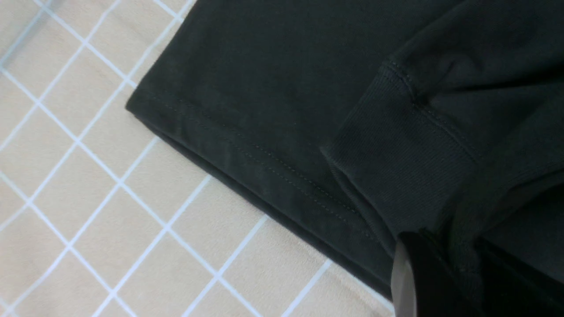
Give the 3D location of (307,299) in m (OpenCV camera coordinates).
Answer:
(0.012, 0.067, 0.198)

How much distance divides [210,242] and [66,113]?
12.6 centimetres

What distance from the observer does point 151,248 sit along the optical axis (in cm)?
22.2

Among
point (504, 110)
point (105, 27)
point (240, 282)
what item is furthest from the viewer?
point (105, 27)

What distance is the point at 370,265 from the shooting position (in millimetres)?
182

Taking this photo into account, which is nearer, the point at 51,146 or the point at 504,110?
the point at 504,110

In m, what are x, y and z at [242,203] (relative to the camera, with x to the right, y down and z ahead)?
(-0.022, 0.021, 0.213)

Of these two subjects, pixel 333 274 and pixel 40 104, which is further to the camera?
pixel 40 104

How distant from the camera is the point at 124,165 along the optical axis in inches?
9.21

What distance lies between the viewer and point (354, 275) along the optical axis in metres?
0.188

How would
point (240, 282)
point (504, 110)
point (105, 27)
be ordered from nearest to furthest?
point (504, 110)
point (240, 282)
point (105, 27)

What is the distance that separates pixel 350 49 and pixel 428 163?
0.070m

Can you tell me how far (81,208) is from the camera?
23.7cm

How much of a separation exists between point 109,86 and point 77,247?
0.322 ft

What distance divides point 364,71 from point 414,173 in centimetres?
5.7

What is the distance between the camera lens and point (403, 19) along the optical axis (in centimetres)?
19.4

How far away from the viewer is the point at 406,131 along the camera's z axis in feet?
0.583

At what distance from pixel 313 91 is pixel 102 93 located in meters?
0.133

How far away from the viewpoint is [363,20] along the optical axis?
0.201 metres

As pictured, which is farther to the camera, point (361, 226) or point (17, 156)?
point (17, 156)

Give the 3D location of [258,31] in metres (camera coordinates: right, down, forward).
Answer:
(-0.013, -0.072, 0.218)

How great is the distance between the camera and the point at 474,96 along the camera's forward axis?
17.1cm
